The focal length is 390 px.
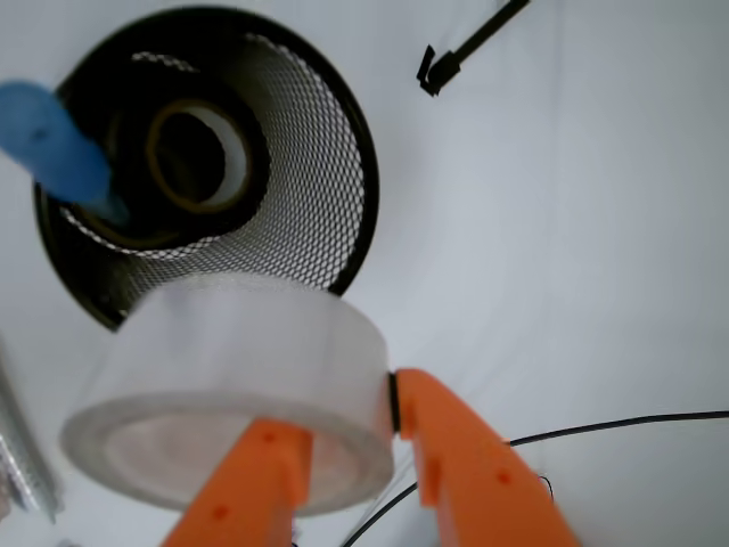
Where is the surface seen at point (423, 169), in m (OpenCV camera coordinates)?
(0.034, -0.084, 0.291)

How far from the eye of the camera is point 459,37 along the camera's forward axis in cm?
26.9

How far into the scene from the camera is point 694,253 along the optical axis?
368 mm

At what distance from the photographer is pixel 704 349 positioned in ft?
1.338

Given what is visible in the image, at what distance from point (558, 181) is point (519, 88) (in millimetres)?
125

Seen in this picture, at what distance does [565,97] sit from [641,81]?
6.2cm

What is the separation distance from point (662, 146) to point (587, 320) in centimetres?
22.3

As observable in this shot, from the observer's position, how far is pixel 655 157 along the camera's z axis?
0.349m

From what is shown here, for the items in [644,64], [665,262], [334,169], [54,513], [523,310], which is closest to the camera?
[334,169]

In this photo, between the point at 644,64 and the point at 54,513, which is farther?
the point at 644,64

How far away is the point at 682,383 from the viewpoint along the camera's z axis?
17.57 inches

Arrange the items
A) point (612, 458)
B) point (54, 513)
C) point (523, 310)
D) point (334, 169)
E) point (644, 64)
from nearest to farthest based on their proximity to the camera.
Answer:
point (334, 169) < point (54, 513) < point (644, 64) < point (523, 310) < point (612, 458)

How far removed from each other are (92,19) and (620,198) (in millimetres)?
425

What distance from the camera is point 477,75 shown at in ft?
0.968

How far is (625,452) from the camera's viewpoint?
22.77 inches

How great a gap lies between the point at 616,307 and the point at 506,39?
1.044 feet

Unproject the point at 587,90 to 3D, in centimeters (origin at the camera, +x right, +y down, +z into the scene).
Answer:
(19.1, -17.3, 35.5)

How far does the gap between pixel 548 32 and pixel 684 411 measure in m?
0.450

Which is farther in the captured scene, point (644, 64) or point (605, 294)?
point (605, 294)

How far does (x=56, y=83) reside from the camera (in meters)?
0.145

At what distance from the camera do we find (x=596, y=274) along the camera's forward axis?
17.58 inches

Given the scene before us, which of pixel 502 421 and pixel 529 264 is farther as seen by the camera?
pixel 502 421

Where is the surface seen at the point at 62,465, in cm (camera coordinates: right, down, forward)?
(-16.0, 9.4, 19.5)
